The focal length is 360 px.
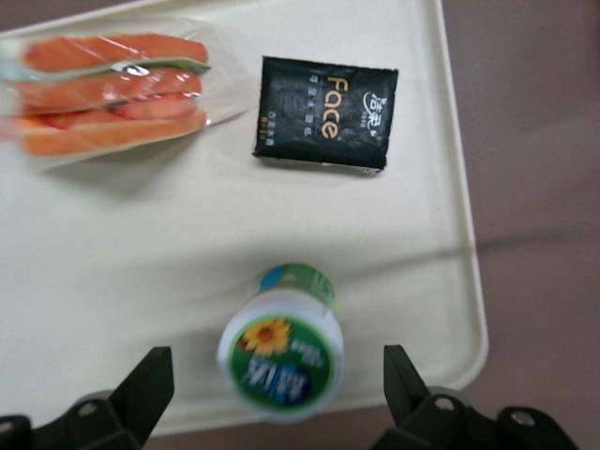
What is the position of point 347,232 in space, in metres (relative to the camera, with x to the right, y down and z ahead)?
(0.027, 0.004, 0.226)

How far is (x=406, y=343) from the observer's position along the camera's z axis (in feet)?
0.765

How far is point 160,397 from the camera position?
0.128 meters

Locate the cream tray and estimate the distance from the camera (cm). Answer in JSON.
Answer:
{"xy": [142, 244], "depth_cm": 23.5}

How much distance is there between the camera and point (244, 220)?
9.03 inches

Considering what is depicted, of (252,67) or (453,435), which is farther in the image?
(252,67)

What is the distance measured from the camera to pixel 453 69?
0.213m

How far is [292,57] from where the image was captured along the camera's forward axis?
0.707ft

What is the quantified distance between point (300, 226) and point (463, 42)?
5.75 inches

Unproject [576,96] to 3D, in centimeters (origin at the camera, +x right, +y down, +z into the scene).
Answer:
(16.0, -7.6, 21.1)

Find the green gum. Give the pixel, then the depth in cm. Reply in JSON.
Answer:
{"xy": [282, 352], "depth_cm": 15.0}

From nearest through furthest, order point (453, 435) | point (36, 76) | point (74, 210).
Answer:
point (453, 435)
point (36, 76)
point (74, 210)

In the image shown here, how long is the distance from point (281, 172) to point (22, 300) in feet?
0.656

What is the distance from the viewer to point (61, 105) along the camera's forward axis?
0.446ft

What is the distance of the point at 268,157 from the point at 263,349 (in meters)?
0.102

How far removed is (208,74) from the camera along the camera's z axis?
21.8 centimetres

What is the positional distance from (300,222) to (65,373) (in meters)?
0.197

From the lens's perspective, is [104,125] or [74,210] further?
[74,210]

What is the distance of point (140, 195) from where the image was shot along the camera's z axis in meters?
0.231
